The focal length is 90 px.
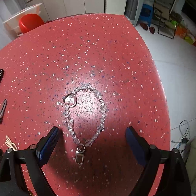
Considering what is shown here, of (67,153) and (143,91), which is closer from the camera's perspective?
(67,153)

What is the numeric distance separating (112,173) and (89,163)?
0.04m

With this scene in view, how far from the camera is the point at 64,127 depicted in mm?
118

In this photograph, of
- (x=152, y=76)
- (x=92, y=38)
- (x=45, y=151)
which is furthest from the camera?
(x=92, y=38)

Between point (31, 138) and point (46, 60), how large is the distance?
0.14 meters

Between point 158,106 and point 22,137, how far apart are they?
0.24 metres

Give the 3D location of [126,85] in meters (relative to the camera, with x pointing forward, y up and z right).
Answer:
(0.137, 0.020, 0.044)

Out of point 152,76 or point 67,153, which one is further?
point 152,76

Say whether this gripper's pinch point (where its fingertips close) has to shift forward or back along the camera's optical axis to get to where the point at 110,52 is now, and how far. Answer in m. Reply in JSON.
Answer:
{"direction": "forward", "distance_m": 0.027}

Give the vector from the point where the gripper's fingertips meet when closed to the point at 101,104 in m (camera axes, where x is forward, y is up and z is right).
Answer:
(0.001, 0.035, 0.012)

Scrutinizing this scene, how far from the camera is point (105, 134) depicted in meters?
0.12

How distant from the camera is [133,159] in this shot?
10.7 cm

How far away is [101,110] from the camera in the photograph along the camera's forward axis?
0.12m

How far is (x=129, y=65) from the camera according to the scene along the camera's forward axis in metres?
0.15

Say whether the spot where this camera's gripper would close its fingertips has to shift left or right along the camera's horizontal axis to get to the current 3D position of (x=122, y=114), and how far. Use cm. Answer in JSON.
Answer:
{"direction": "right", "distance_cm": 4.1}

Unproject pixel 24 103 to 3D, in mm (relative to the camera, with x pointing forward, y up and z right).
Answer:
(126, -7, -128)

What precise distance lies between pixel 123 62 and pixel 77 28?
5.77 inches

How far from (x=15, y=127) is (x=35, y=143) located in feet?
0.19

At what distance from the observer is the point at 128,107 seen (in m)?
0.13

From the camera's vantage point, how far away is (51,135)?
89 mm

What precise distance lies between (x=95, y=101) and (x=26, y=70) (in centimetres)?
15.8

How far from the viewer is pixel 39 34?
0.18 m

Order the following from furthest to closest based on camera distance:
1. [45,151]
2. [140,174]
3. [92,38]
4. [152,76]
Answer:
[92,38] > [152,76] > [140,174] > [45,151]

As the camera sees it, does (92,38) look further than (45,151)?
Yes

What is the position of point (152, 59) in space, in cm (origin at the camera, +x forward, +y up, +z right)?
(15.4, 7.9, 11.0)

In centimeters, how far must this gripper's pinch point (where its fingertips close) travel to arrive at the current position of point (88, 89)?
5.7

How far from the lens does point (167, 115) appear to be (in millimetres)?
125
